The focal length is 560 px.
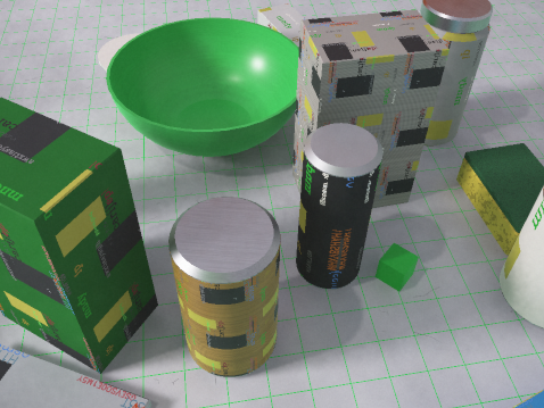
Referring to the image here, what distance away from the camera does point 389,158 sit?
0.47 m

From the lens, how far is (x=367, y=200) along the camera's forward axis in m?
0.38

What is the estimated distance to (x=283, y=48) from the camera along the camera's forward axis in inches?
23.01

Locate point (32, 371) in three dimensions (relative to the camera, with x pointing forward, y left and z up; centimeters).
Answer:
(39.5, 16.3, -11.4)

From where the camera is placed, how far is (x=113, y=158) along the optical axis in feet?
1.05

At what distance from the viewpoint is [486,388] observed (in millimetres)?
397

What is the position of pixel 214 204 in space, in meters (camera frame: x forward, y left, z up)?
(0.349, 0.035, 0.000)

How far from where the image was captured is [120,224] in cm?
35.1

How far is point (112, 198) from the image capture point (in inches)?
13.09

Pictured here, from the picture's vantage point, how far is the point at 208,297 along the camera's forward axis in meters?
0.33
